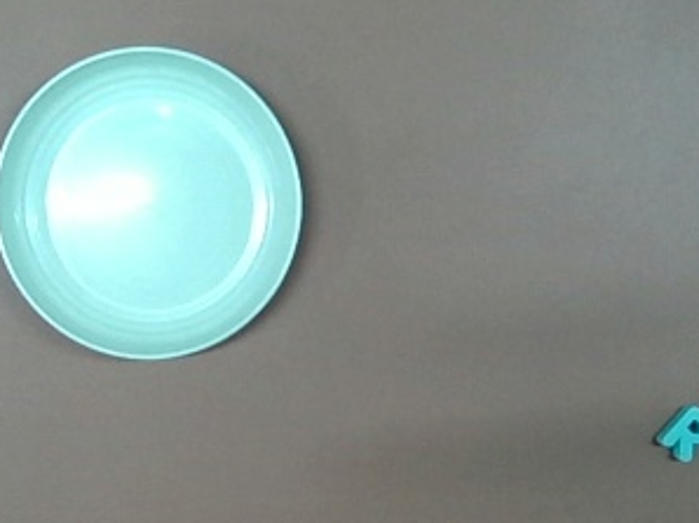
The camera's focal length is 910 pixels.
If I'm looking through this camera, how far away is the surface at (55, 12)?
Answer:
Around 0.598 metres
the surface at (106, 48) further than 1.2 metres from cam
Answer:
No
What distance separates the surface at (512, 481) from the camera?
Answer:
Around 0.638 metres
